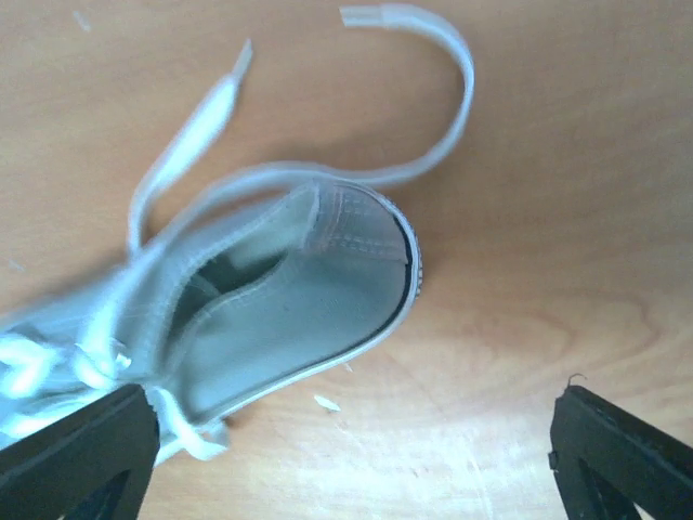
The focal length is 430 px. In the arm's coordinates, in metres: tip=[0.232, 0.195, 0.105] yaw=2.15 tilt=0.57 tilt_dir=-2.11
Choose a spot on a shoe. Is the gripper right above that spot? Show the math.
Shoe: at (198, 300)
Where the gripper would land: (410, 350)
Error right in the image ≈ -0.083 m
Error up in the image ≈ 0.022 m
Image right, in the arm's axes = (cos(yaw), sin(yaw)) = (cos(2.15), sin(2.15)) = (-0.547, 0.837)
Image up, in the arm's axes = (-sin(yaw), cos(yaw)) = (-0.837, -0.547)
Move = error right × image right + error up × image up = -0.083 × (-0.547, 0.837) + 0.022 × (-0.837, -0.547) = (0.027, -0.082) m
New position = tip + move = (0.232, 0.195) + (0.027, -0.082) = (0.259, 0.113) m
Distance to move = √(0.027² + (-0.082)²) = 0.086 m
Lined up (within 0.02 m)? 0.086 ≥ 0.02, so no
